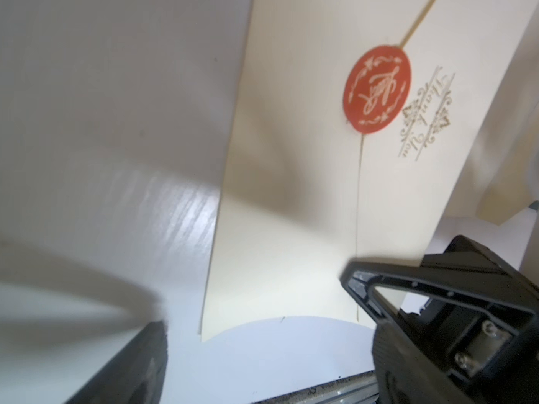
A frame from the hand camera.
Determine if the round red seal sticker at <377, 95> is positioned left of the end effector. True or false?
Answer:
false
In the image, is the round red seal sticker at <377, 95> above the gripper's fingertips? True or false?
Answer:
true
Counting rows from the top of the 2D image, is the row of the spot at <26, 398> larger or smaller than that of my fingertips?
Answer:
larger
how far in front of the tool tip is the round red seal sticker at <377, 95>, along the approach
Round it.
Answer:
0.04 m
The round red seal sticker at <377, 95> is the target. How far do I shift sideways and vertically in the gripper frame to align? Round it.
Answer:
right: 0.04 m; up: 0.07 m
